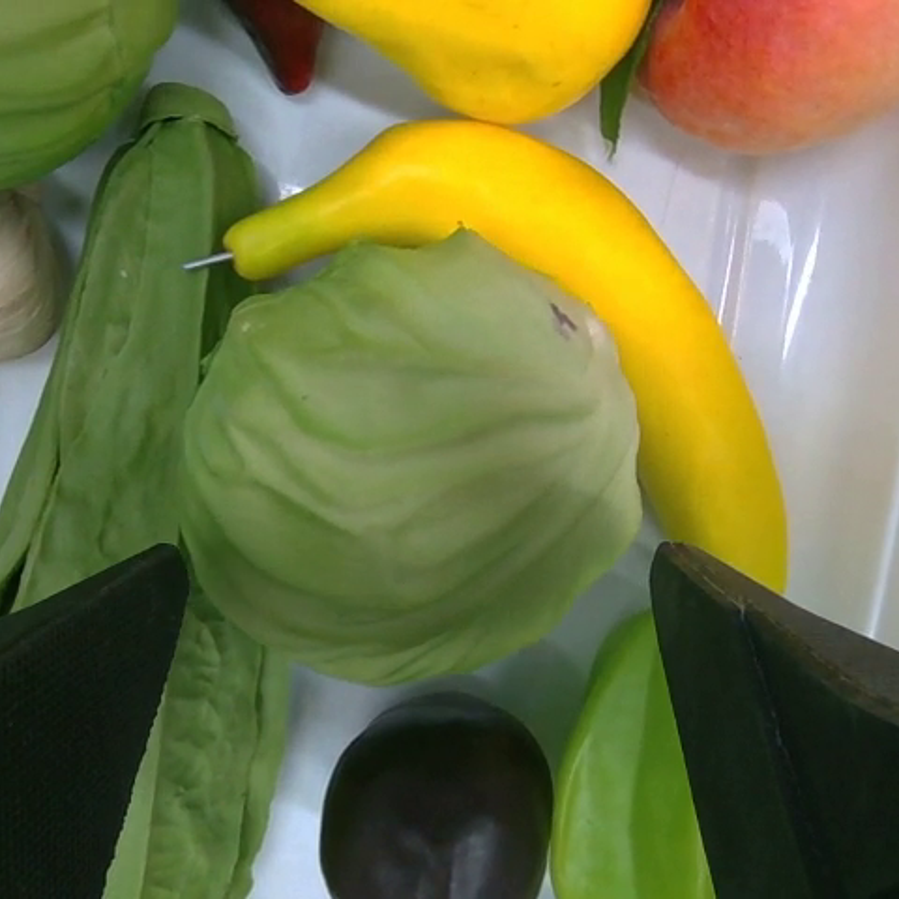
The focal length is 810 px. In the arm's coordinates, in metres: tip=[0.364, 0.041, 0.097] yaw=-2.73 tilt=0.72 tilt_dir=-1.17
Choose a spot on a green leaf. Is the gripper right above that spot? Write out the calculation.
Green leaf: at (617, 83)
Spot straight below the gripper: (417, 560)
Error right in the image ≈ 0.046 m
Error up in the image ≈ 0.099 m
Image right, in the arm's axes = (cos(yaw), sin(yaw)) = (cos(-2.73), sin(-2.73)) = (-0.916, -0.400)
Image up, in the arm's axes = (-sin(yaw), cos(yaw)) = (0.400, -0.916)
Move = error right * image right + error up * image up = 0.046 * (-0.916, -0.400) + 0.099 * (0.400, -0.916) = (-0.003, -0.109) m
Target = tip + move = (0.364, 0.041) + (-0.003, -0.109) = (0.361, -0.068) m
Length of the move = sqrt((-0.003)^2 + (-0.109)^2) = 0.109 m
Lined up (within 0.02 m)? 0.109 >= 0.02, so no
